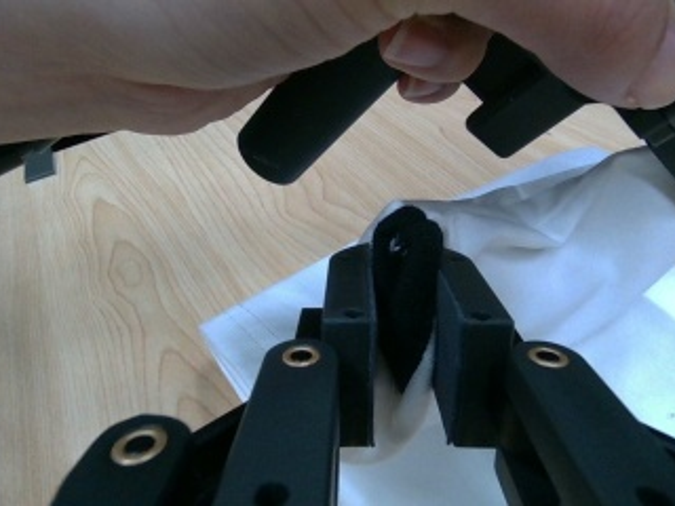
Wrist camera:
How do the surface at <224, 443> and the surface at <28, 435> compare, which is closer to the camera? surface at <224, 443>
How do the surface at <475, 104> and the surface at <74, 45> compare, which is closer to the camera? surface at <74, 45>
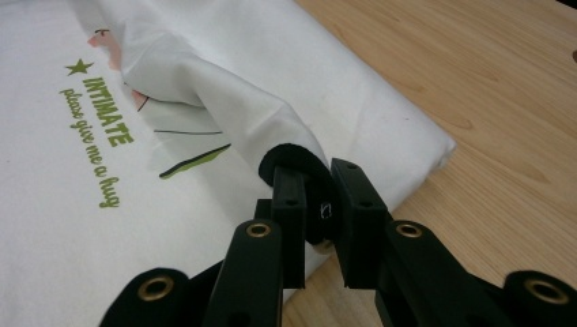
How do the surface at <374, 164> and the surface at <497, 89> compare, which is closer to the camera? surface at <374, 164>
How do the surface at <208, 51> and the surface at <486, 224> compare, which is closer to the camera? surface at <486, 224>
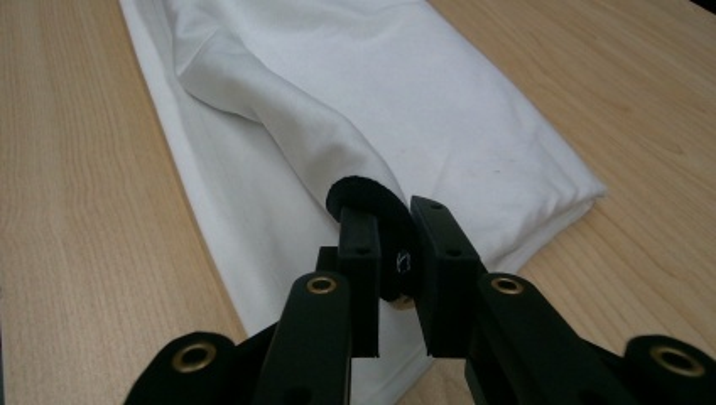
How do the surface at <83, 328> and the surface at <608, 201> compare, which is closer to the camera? surface at <83, 328>
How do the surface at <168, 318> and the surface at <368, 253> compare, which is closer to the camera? surface at <368, 253>
